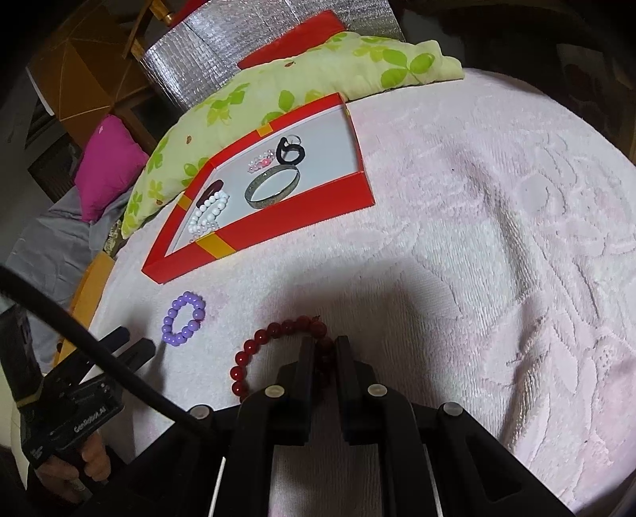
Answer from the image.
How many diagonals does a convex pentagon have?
A convex pentagon has five diagonals.
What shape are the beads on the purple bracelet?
Round, like little balls
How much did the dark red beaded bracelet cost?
The photo doesn't show what the bracelet cost, so I can't tell.
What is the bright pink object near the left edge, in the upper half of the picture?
It looks like a pink pillow or cushion.
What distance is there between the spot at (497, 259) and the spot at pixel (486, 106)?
251 mm
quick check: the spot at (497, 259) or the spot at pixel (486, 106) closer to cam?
The spot at (497, 259)
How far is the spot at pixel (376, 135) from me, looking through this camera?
232 mm
